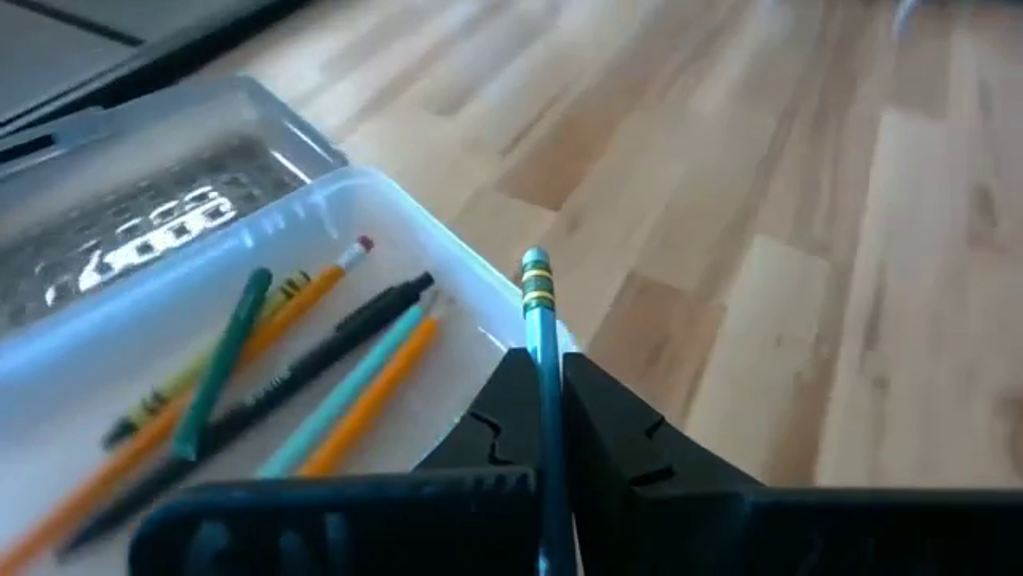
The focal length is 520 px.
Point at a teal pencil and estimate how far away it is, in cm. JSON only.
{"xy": [253, 293], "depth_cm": 21.0}
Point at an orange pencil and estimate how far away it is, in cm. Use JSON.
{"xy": [69, 512], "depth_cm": 16.5}
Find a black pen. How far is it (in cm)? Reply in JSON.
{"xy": [368, 320], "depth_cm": 20.6}
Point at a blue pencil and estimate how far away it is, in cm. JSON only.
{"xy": [282, 464], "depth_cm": 17.4}
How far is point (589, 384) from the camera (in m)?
0.09
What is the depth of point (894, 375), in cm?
19.2
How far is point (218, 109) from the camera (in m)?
0.30
